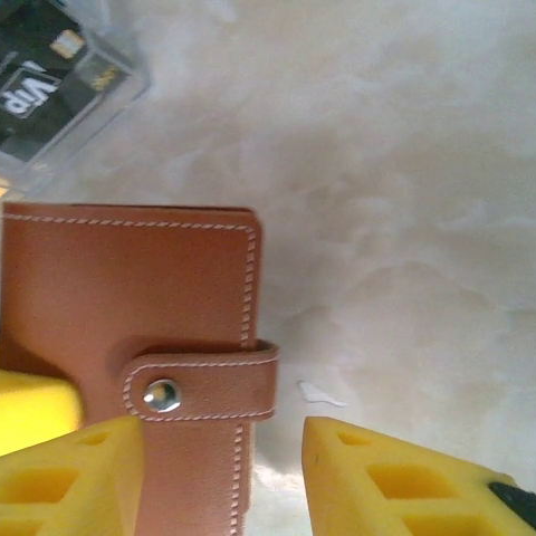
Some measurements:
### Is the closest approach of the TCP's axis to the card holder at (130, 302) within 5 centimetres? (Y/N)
Y

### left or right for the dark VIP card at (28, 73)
left

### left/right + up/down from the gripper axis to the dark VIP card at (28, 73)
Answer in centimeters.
8.3 centimetres to the left, 6.8 centimetres up

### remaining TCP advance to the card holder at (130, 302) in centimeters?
3.8 centimetres

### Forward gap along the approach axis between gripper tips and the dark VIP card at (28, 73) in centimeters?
13.9 centimetres

